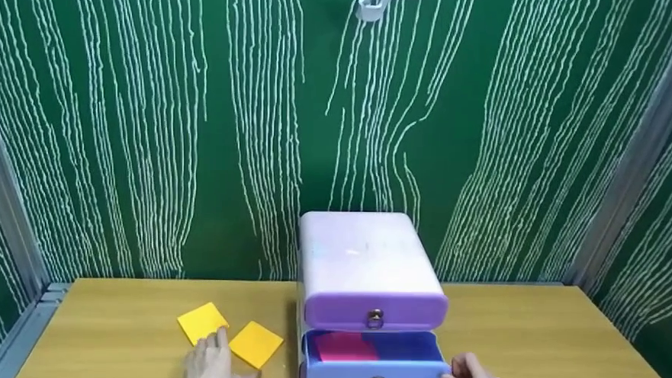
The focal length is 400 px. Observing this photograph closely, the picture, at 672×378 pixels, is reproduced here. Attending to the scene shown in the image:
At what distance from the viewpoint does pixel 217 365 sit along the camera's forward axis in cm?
60.5

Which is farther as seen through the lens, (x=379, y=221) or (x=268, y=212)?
(x=268, y=212)

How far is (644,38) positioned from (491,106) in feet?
0.826

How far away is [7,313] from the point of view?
0.747 m

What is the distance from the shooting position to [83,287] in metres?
0.793

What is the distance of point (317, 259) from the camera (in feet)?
2.006

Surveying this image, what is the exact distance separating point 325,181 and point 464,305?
41.5 centimetres

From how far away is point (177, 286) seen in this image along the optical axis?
833mm

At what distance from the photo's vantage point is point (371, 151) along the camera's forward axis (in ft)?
2.491

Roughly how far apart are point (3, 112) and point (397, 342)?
2.513ft

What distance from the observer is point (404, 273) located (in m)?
0.609

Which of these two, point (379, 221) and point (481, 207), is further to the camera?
point (481, 207)

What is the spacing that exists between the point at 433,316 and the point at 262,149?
0.385 m

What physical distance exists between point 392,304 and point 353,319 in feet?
0.190

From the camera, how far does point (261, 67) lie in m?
0.639

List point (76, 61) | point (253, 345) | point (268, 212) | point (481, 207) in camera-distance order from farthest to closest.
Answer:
point (481, 207), point (268, 212), point (253, 345), point (76, 61)

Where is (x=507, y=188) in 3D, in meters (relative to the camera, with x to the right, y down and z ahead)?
(0.335, -0.002, 0.867)

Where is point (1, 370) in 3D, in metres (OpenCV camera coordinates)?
(-0.593, 0.325, 0.639)

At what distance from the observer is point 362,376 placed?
580 millimetres

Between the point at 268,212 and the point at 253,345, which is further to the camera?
the point at 268,212

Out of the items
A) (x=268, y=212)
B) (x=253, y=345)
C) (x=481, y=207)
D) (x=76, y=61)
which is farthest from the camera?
(x=481, y=207)

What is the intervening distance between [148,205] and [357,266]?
0.435 m

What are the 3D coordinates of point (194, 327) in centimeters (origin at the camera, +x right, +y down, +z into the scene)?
(-26.9, 26.3, 73.9)
